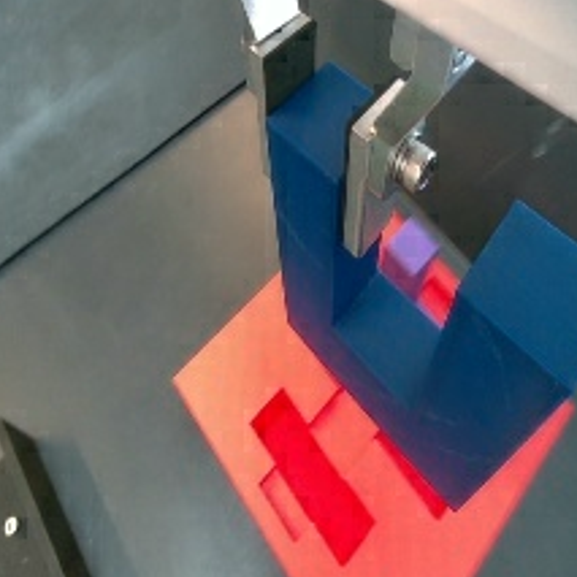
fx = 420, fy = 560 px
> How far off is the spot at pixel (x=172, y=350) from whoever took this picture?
Depth: 414 mm.
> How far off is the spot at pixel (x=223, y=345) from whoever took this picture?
Depth: 358 mm.
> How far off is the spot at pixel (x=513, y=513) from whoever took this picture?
Depth: 356 mm.
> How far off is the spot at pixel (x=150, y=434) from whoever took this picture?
Depth: 385 mm.
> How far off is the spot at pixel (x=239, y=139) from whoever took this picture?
Depth: 511 mm.
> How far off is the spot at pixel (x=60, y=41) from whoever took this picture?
Depth: 448 mm.
